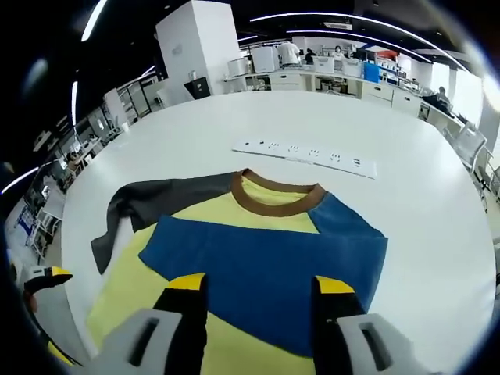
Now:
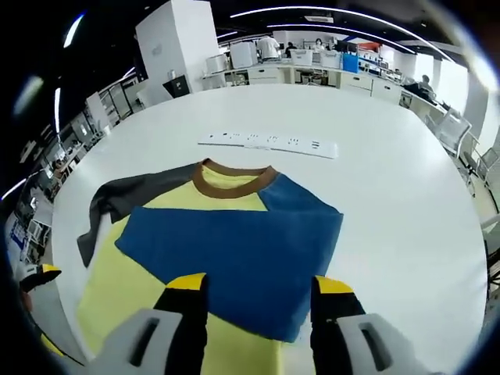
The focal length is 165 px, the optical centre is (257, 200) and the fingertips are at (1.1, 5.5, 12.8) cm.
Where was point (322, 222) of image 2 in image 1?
[370, 246]
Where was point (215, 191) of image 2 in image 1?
[259, 207]
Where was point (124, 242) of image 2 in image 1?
[149, 255]
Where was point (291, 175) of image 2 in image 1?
[337, 194]
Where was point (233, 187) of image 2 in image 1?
[280, 204]
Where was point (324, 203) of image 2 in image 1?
[371, 227]
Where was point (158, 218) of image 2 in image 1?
[192, 232]
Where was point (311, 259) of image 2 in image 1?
[357, 284]
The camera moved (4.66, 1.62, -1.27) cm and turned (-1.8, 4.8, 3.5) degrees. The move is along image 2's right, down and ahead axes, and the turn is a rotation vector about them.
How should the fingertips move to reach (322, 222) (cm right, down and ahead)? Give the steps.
Same point in image 1: (370, 246)
Lens distortion: too large to triangulate
Estimated depth ≈ 17.9 cm
Right of the camera ≈ 7.5 cm
Down from the camera ≈ 2.5 cm
Offset = (right, down, depth) − fingertips = (7.5, 2.5, 17.9) − (1.1, 5.5, 12.8) = (6.4, -3.0, 5.1) cm
If I closed now, would that point be between the fingertips? no
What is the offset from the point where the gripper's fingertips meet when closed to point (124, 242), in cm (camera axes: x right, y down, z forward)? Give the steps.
Same point in image 1: (149, 255)
Lens distortion: large, but it has little effect on this depth
Without the rotation = (149, 255) rotated by (1.8, -4.8, -3.5) degrees = (133, 260)
Shift in y = 260 − 242 = 18 px
Pixels from centre = 260 − 200 = 60 px
Depth = (focal length × move down − pixels from centre × move ahead) ÷ shift = (165 × 1.62 − 60 × (-1.27)) ÷ 18 = (267.3 − (-76.2)) ÷ 18 = 343.5 ÷ 18 = 19.1 cm
Right of the camera ≈ -21.0 cm
Down from the camera ≈ 6.7 cm
Offset = (right, down, depth) − fingertips = (-21.0, 6.7, 19.1) − (1.1, 5.5, 12.8) = (-22.1, 1.2, 6.3) cm
If I closed now, would that point be between the fingertips? no
